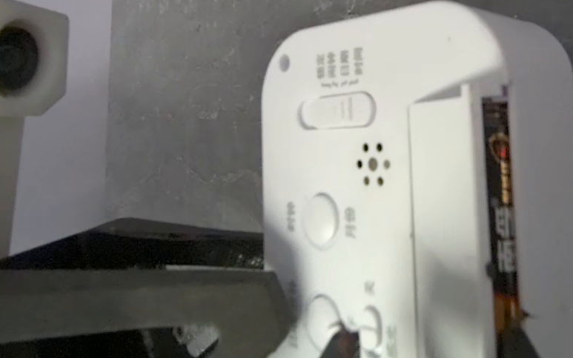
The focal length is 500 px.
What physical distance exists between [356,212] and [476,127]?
0.038m

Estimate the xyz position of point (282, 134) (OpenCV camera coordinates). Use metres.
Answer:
(0.000, -0.012, 0.146)

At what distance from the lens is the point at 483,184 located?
0.095 m

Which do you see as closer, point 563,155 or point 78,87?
point 563,155

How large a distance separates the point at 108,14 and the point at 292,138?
0.526 meters

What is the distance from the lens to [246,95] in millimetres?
299

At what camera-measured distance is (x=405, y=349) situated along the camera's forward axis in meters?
0.111

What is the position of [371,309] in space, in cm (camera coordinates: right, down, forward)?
(2.0, 2.7, 11.9)

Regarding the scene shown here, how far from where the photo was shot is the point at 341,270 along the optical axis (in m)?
0.128

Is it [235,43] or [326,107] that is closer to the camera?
[326,107]

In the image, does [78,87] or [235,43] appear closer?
[235,43]

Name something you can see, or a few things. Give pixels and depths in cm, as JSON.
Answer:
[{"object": "battery", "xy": [502, 201], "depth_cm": 9.7}, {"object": "compartment cover", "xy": [445, 224], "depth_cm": 10.1}]

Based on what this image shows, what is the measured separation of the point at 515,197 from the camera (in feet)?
0.317

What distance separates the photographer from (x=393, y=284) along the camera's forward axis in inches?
4.47

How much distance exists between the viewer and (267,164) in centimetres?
15.2

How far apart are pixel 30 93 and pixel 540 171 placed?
13.8 cm

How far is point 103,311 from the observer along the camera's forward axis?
128 mm

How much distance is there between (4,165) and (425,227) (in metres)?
0.116
